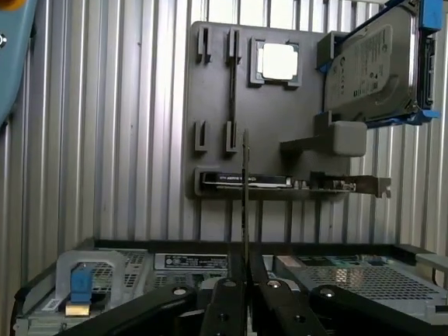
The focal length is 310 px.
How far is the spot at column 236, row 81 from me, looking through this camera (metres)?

The spot at column 236, row 81 sits about 0.368 metres away.

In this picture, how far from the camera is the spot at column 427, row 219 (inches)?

Depth: 16.9 inches.

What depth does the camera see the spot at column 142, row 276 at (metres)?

Roughly 0.283 metres from the viewpoint.

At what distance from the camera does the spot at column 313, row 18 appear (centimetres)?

Somewhere near 40.1 centimetres.

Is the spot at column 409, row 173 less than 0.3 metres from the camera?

Nope

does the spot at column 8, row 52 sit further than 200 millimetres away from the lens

Yep

